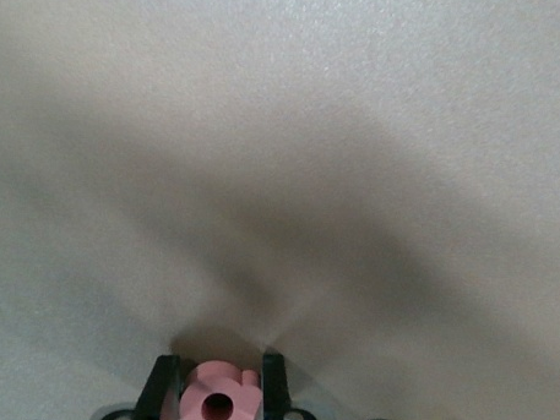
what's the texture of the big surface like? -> fine, speckled grain
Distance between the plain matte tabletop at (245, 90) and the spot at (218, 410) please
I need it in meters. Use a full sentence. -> The actual distance between the plain matte tabletop at (245, 90) and the spot at (218, 410) is close to 0.104 metres.
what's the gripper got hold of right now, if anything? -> it seems to have a pink object with a round hole in it between its two black fingers.
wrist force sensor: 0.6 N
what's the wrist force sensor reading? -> the wrist force sensor reads 0.6 N.
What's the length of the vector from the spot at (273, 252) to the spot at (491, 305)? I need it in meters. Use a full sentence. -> Measured point to point, the spot at (273, 252) and the spot at (491, 305) are 0.068 metres apart.
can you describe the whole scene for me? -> the view is mostly a plain greyish-beige surface with soft, blurry shadows spread across it. at the bottom edge, two black gripper fingers sit on either side of a pink piece with a round hole. nothing else is lying on the surface in view.
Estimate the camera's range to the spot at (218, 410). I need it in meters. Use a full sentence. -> The estimated depth of the spot at (218, 410) from the camera is 0.157 metres.
